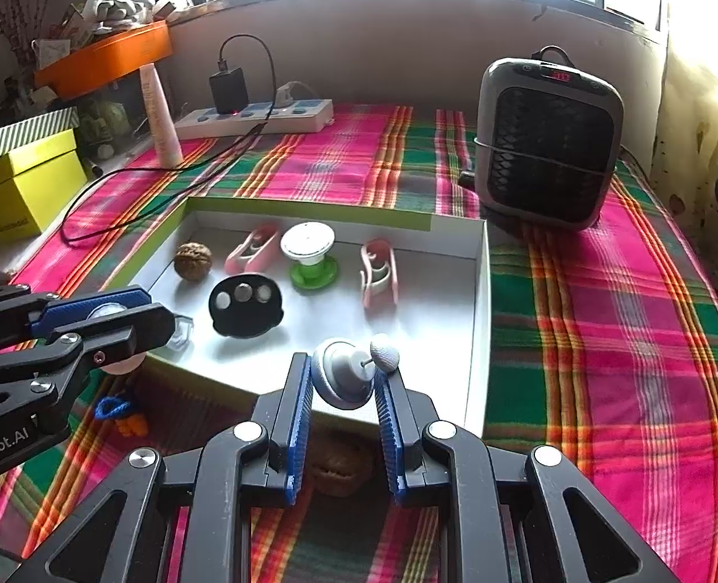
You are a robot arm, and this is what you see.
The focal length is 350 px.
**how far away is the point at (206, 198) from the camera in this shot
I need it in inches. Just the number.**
10.4

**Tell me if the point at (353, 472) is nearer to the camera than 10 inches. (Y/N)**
Y

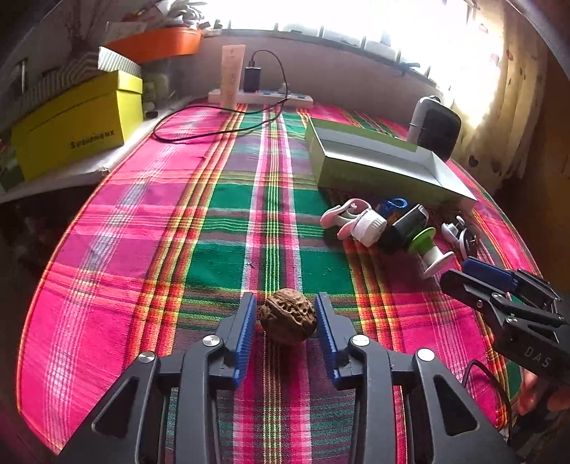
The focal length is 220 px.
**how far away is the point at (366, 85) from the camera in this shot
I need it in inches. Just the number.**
21.5

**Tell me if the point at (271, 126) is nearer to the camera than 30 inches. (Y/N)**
Y

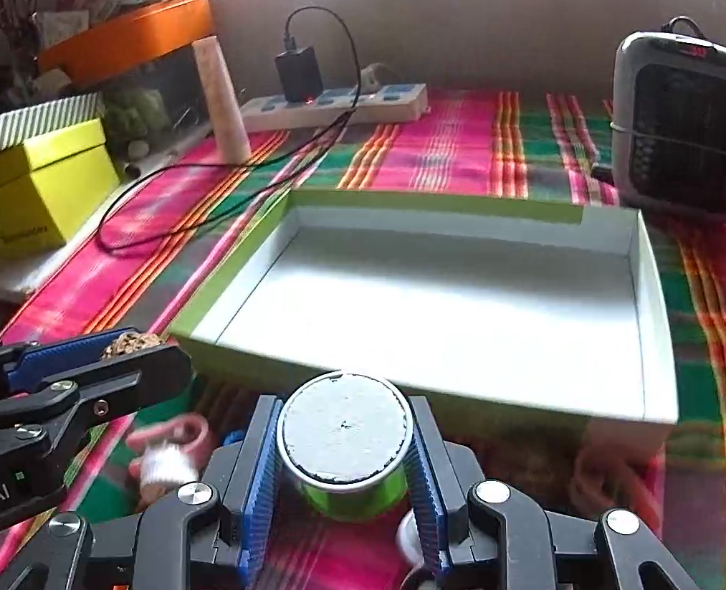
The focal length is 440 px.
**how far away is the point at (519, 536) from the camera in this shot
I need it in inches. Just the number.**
2.6

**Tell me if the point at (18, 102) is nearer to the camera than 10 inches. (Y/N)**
N

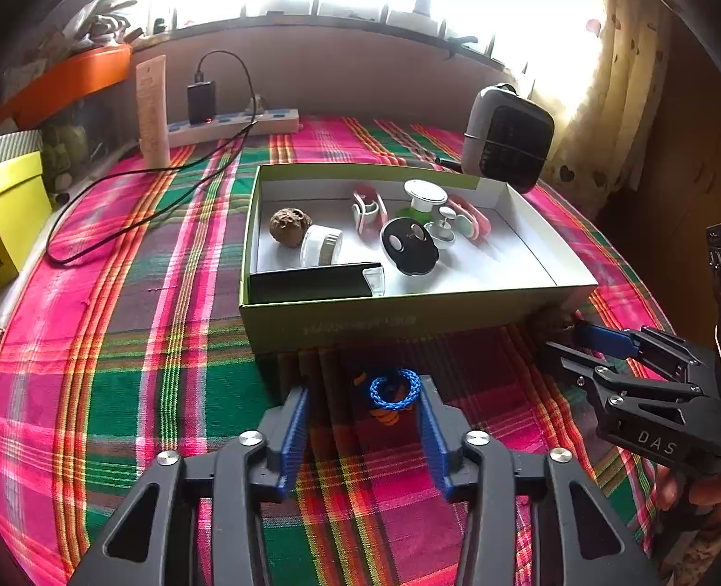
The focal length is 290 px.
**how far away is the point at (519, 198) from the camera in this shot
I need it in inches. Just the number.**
9.6

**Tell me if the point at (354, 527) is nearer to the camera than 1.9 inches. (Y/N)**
N

